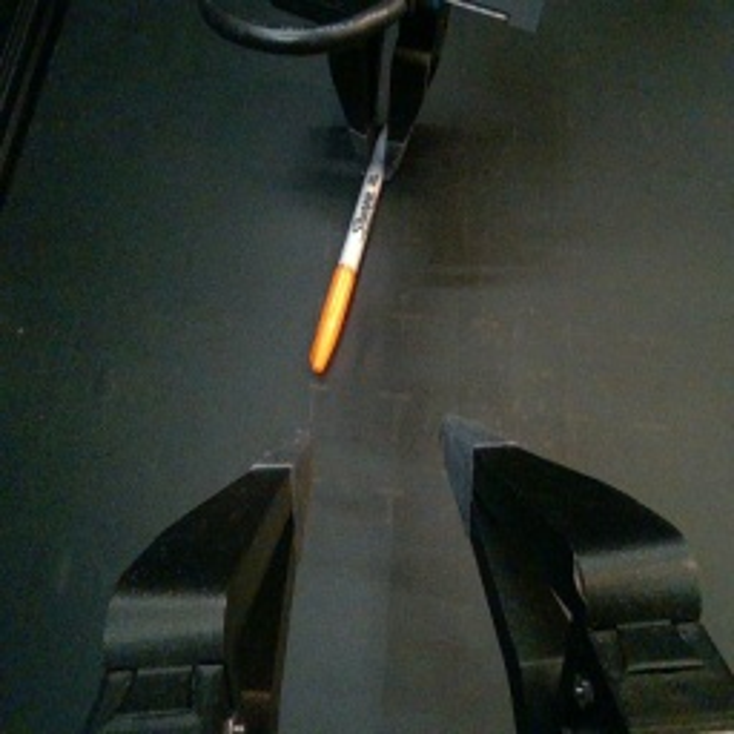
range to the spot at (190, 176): 0.320m.
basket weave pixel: Not in view.
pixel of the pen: (351, 245)
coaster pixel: Not found.
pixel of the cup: Not in view.
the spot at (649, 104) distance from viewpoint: 0.285m.
